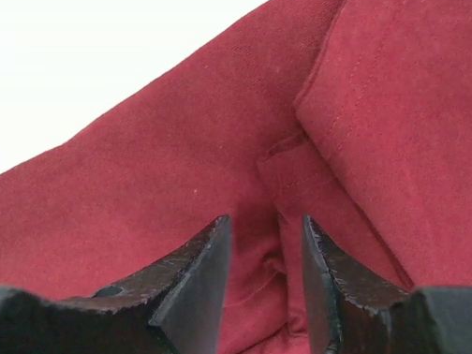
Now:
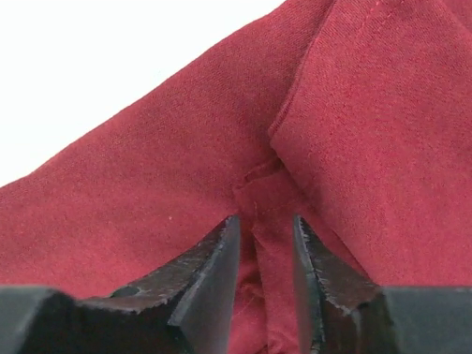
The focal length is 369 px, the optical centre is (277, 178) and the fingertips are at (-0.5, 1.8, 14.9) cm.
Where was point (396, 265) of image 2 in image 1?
[418, 240]
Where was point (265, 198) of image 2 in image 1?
[289, 172]
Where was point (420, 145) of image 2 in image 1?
[444, 120]
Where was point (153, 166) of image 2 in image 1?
[180, 137]
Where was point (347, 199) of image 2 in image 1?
[371, 171]
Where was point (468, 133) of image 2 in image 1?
out of view
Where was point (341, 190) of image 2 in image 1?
[365, 162]
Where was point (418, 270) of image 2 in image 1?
[440, 246]
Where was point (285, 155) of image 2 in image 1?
[310, 126]
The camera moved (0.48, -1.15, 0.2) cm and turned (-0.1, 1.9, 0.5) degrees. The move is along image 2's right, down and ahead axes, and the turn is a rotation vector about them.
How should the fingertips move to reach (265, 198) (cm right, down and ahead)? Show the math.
In image 1: (289, 172)
Lens distortion: small
Without the rotation = (289, 172) rotated by (0.1, -1.9, -0.5) degrees = (277, 171)
Parallax in y = 171 - 198 = -27 px
Pixels from centre = 171 - 178 = -7 px
Depth = (focal length * move down - pixels from centre * move ahead) / parallax = (369 * (-1.15) - (-7) * 0.2) / (-27) = (-424.35 - (-1.4)) / (-27) = -422.95 / (-27) = 15.7 cm
Right of the camera = (x - centre x) * depth / focal length = (265 - 277) * 15.7 / 369 = -0.5 cm
Down from the camera = (y - centre y) * depth / focal length = (198 - 178) * 15.7 / 369 = 0.9 cm
From the fingertips = (right, down, depth) - fingertips = (-0.5, 0.9, 15.7) - (-0.5, 1.8, 14.9) = (0.0, -0.9, 0.8) cm
If I closed now, would that point be between the fingertips? maybe
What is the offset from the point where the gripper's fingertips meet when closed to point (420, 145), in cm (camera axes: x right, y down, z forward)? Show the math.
In image 1: (444, 120)
Lens distortion: small
Without the rotation = (444, 120) rotated by (0.1, -1.9, -0.5) degrees = (429, 119)
Parallax in y = 119 - 145 = -26 px
Pixels from centre = 119 - 178 = -59 px
Depth = (focal length * move down - pixels from centre * move ahead) / parallax = (369 * (-1.15) - (-59) * 0.2) / (-26) = (-424.35 - (-11.8)) / (-26) = -412.55 / (-26) = 15.9 cm
Right of the camera = (x - centre x) * depth / focal length = (420 - 277) * 15.9 / 369 = 6.2 cm
Down from the camera = (y - centre y) * depth / focal length = (145 - 178) * 15.9 / 369 = -1.4 cm
From the fingertips = (right, down, depth) - fingertips = (6.2, -1.4, 15.9) - (-0.5, 1.8, 14.9) = (6.7, -3.2, 1.0) cm
If I closed now, would that point be between the fingertips? no
